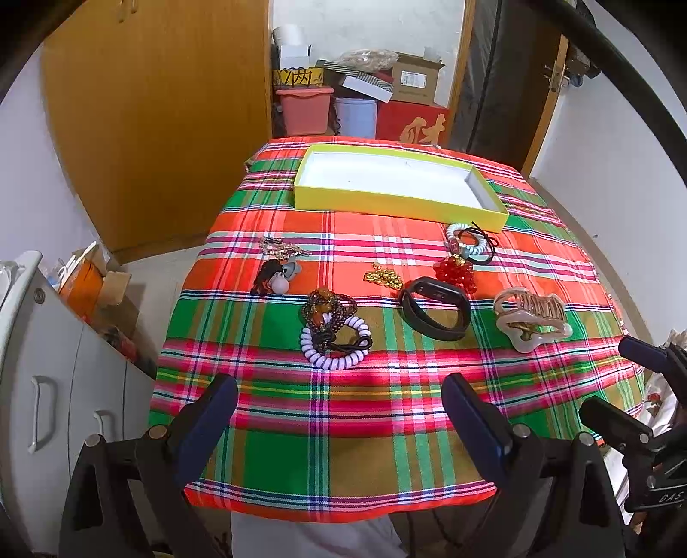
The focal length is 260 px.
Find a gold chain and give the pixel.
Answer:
[382, 277]

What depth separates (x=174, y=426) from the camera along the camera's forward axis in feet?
0.213

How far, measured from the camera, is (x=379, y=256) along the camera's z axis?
26.8 centimetres

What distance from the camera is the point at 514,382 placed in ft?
0.611

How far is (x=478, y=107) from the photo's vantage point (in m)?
1.331

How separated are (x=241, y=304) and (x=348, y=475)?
0.540 feet

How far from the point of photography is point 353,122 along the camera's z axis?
950 mm

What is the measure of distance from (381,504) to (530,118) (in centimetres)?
235.0

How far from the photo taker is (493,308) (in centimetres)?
23.2

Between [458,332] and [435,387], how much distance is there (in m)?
0.053

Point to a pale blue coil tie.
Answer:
(470, 243)

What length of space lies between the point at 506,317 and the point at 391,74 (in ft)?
3.964

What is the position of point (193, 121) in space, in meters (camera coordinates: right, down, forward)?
(-0.444, -0.534, 0.567)

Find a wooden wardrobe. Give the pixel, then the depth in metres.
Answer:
(163, 107), 0.490 metres

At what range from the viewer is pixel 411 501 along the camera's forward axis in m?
0.131

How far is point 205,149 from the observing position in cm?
65.8

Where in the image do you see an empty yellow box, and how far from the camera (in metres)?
[399, 202], 0.291 metres

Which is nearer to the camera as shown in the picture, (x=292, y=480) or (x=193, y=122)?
(x=292, y=480)

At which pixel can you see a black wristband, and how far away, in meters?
(434,307), 0.232 meters

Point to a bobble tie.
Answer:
(275,271)

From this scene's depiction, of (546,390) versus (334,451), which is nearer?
(334,451)

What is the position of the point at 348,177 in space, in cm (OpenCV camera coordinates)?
(1.1, -18.0, 36.3)

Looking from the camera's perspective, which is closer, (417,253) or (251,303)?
(251,303)
